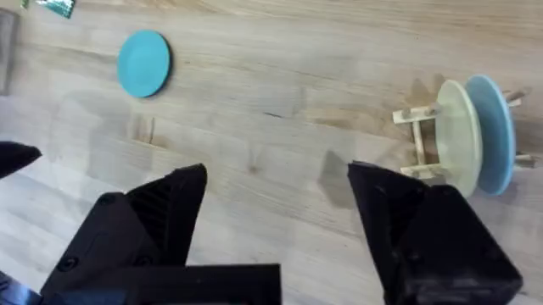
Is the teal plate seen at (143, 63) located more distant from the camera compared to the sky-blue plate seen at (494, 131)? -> Yes.
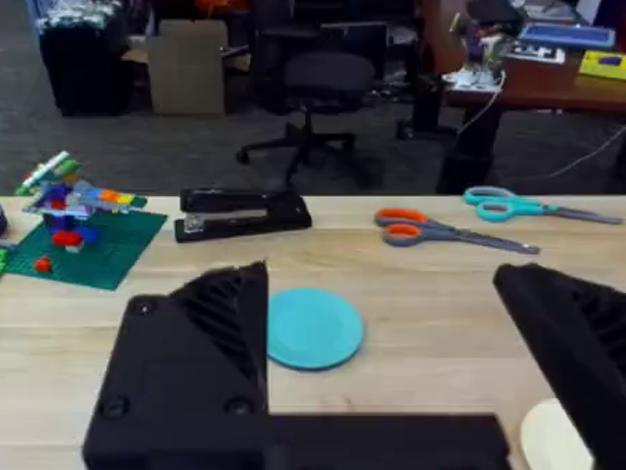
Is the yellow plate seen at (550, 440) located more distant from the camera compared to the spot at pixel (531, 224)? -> No.
